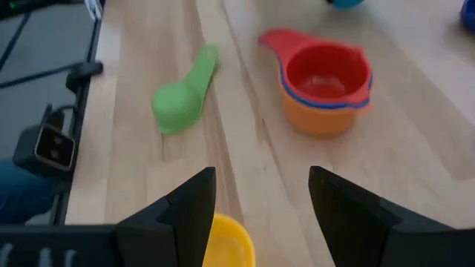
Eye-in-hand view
If a robot used the green cup at x=178, y=100's position as its estimate of where the orange cup at x=319, y=118 is, which way would that estimate be off in the image, right or left?
Options: right | left
left
Rotate this image 180 degrees: would the orange cup at x=319, y=118 then appear lower than the yellow cup at x=231, y=241?
Options: yes | no
yes
Relative to the gripper, which way, right or left in the camera view, is the green cup at x=178, y=100's sideways misalignment?
Options: left | right
left
To put the yellow cup at x=231, y=241 on the opposite side of the red cup at x=322, y=70 in the camera's view, should it be moved right or left?
Options: left | right
right
A mislabeled point sits on the red cup at x=322, y=70 although it was supposed to mark the yellow cup at x=231, y=241. Is the mistake an offset to the right or left?
Options: right | left
right
